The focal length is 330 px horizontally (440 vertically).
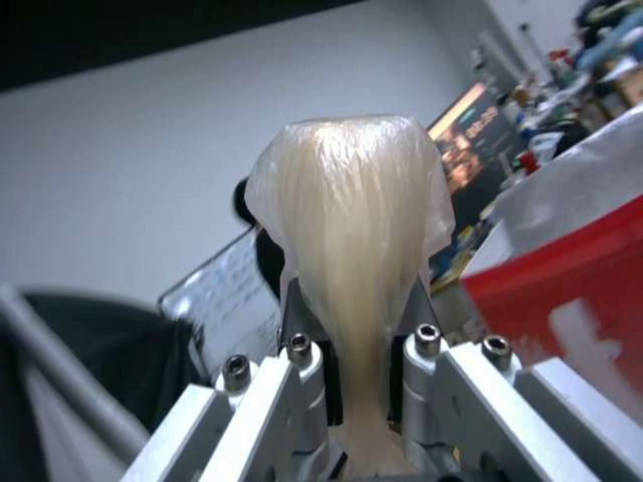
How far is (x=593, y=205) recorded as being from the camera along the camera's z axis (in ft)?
1.28

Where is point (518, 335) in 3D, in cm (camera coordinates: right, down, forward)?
(18.0, 6.0, 29.5)

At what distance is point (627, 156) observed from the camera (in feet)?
1.18

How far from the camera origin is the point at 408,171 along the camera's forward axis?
119mm

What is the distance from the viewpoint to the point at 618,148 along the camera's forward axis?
36.5cm

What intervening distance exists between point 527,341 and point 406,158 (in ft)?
0.81

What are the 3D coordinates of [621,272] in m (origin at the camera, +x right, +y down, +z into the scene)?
(0.204, 0.013, 0.220)

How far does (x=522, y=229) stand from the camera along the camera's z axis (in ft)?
1.43

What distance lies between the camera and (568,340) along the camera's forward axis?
0.26 metres

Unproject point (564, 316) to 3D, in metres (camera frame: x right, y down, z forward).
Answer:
(0.194, 0.042, 0.257)

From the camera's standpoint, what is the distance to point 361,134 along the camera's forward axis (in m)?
0.12

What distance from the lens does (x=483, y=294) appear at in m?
0.30

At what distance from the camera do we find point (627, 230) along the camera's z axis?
0.682 ft
